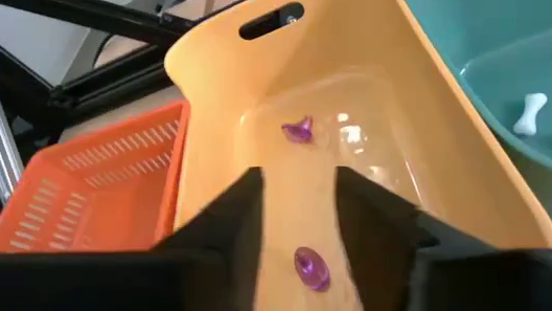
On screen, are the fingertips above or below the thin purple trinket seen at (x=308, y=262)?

Above

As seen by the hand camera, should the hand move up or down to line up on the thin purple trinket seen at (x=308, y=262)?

Down

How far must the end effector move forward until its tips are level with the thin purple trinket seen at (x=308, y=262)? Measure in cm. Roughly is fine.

4 centimetres

